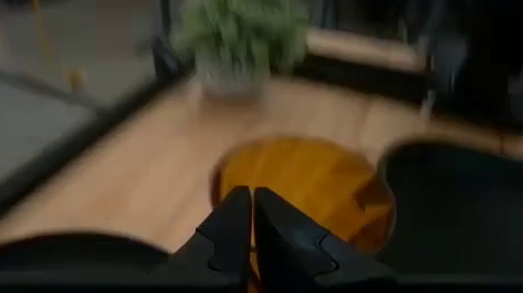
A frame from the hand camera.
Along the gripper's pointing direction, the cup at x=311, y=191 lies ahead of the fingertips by 7 centimeters.
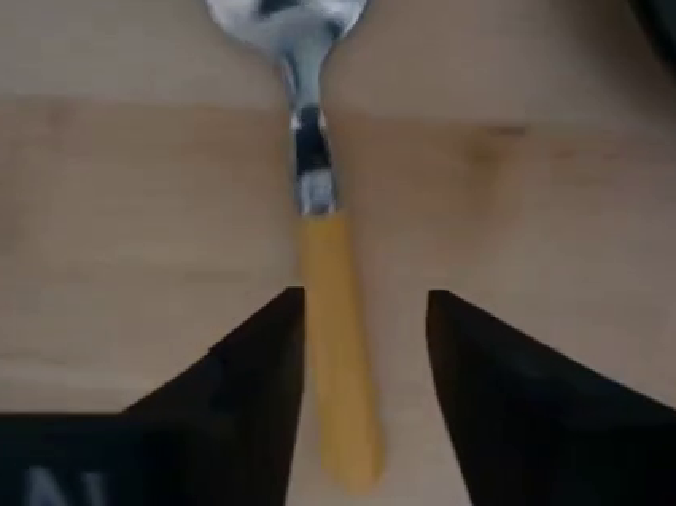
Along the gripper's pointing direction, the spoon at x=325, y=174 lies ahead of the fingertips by 3 centimeters.
